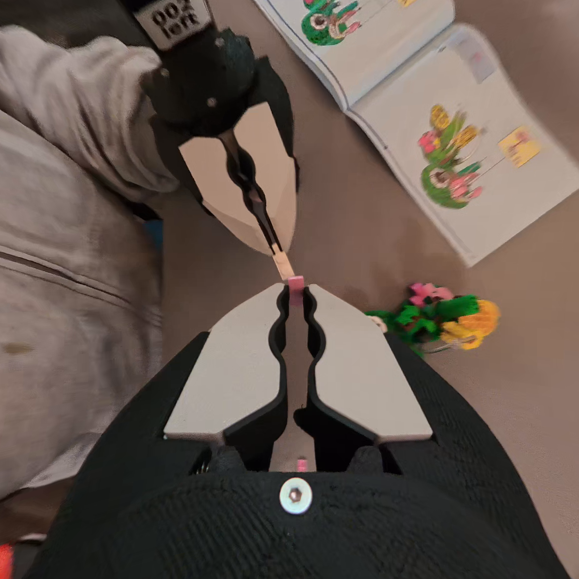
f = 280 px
the instruction booklet near (432, 94) → the point at (484, 446) length	308mm.
true distance the flower model near (439, 319) to the point at (268, 321)	196mm.
the instruction booklet near (432, 94) depth (from camera)	261mm.
